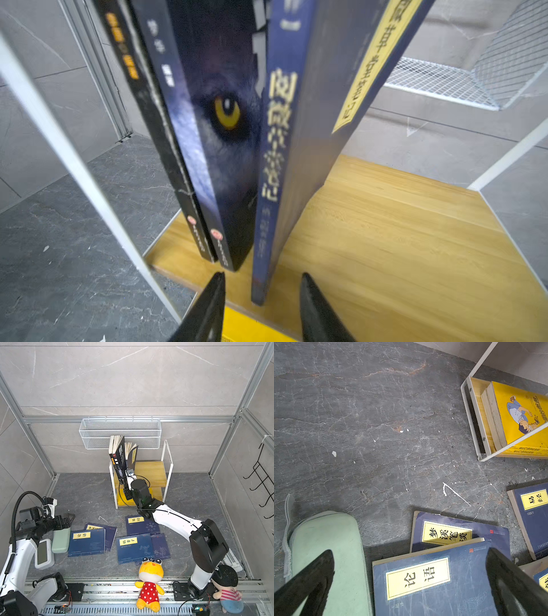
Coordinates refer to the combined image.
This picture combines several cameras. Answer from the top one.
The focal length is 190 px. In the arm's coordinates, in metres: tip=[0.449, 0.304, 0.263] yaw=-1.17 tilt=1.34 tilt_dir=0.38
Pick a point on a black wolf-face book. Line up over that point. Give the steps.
Black wolf-face book: pixel (218, 125)
Going straight down, the gripper lands at: (255, 299)
Offset right in the picture ≈ -0.022 m
Offset up in the picture ≈ 0.037 m
Picture right, in the arm's axes = (cos(yaw), sin(yaw)) = (cos(-1.17), sin(-1.17)) = (0.390, -0.921)
Picture up, in the arm's axes = (-sin(yaw), cos(yaw)) = (0.921, 0.390)
Move = offset right × picture right + offset up × picture up = -0.022 × (0.390, -0.921) + 0.037 × (0.921, 0.390) = (0.025, 0.035) m
New position = tip + move = (0.449, 0.304) + (0.025, 0.035) = (0.474, 0.339) m
Length of the move = √(0.025² + 0.035²) = 0.043 m
Already lined up (within 0.02 m)? 0.043 ≥ 0.02, so no
